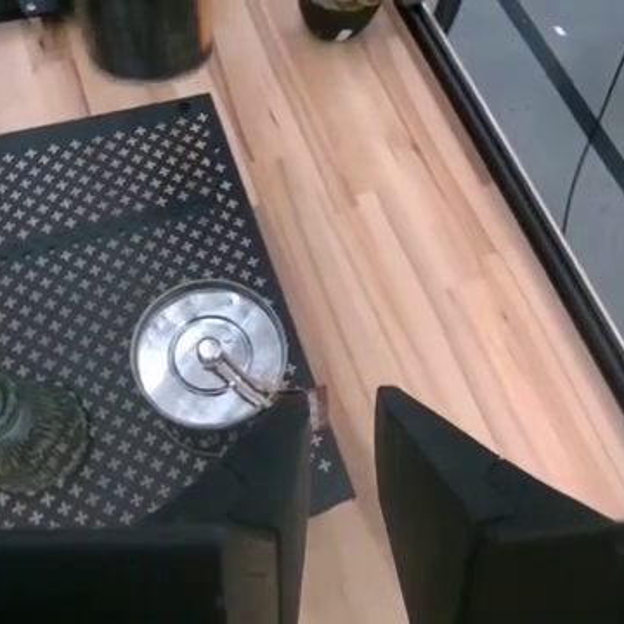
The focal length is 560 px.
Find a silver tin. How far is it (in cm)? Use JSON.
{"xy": [210, 345], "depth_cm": 27.2}
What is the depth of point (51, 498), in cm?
32.1
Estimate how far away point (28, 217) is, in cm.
38.5
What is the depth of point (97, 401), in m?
0.35
